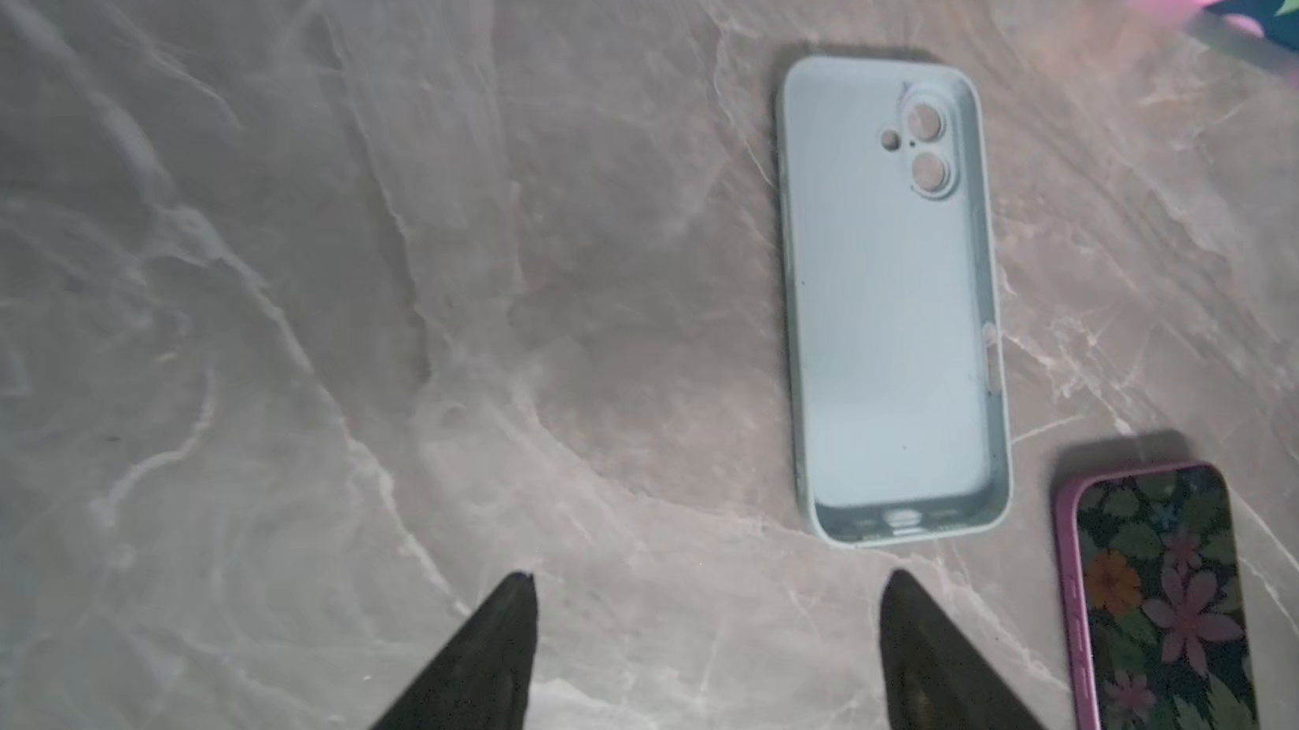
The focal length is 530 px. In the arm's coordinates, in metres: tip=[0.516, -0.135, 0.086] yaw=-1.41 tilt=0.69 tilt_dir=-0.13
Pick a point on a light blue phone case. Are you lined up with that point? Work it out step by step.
Light blue phone case: at (890, 315)
Where the gripper would land if lowered straight down: (656, 527)
Offset right in the picture ≈ 0.080 m
Offset up in the picture ≈ 0.063 m
Picture right, in the arm's axes = (cos(yaw), sin(yaw)) = (cos(-1.41), sin(-1.41)) = (0.160, -0.987)
Picture up, in the arm's axes = (-sin(yaw), cos(yaw)) = (0.987, 0.160)
Move = offset right · picture right + offset up · picture up = 0.080 · (0.160, -0.987) + 0.063 · (0.987, 0.160) = (0.075, -0.069) m
Goal = tip + move = (0.516, -0.135) + (0.075, -0.069) = (0.591, -0.204) m
Length of the move = √(0.075² + (-0.069)²) = 0.102 m
Lined up (within 0.02 m)? 0.102 ≥ 0.02, so no
